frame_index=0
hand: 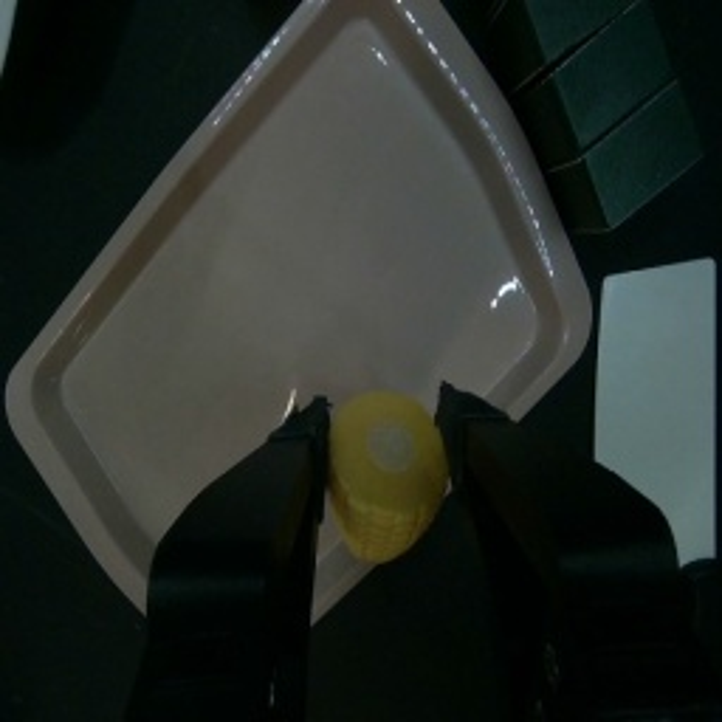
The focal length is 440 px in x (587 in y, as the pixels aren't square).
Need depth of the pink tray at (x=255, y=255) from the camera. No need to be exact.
7 inches
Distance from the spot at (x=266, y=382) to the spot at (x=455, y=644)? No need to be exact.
5 inches
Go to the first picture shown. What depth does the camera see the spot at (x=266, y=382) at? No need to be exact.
7 inches
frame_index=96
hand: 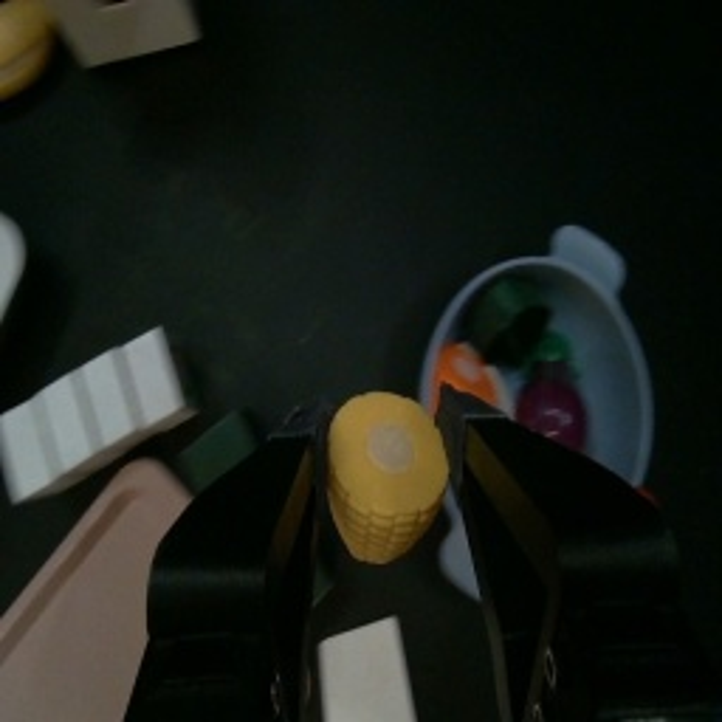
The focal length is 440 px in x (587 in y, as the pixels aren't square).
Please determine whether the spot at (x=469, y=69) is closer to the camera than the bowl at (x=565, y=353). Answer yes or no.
No
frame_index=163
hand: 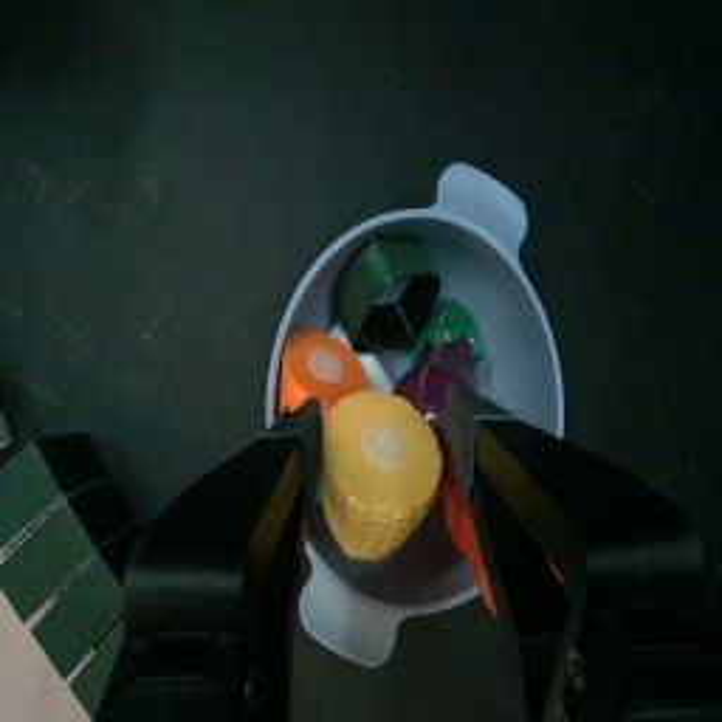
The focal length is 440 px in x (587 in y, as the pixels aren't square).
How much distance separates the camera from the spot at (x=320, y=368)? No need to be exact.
7 inches
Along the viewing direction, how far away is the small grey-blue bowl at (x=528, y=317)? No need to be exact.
7 inches
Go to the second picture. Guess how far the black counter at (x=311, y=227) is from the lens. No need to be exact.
11 inches
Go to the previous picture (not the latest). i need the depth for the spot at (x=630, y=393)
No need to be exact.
10 inches
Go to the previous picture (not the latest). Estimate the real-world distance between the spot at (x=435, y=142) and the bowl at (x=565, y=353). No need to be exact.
5 inches
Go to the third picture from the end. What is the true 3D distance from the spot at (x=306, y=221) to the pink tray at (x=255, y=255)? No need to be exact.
1 inch
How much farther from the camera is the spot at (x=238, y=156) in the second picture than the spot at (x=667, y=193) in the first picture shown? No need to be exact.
4 inches
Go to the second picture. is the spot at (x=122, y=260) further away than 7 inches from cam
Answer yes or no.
Yes
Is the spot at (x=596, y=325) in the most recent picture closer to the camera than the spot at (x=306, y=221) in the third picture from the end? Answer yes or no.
No
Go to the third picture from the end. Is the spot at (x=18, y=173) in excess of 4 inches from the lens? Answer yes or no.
Yes
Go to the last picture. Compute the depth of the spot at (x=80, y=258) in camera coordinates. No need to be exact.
8 inches
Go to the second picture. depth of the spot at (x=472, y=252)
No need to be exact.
11 inches
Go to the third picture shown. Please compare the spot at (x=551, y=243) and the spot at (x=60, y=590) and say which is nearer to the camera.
The spot at (x=60, y=590)
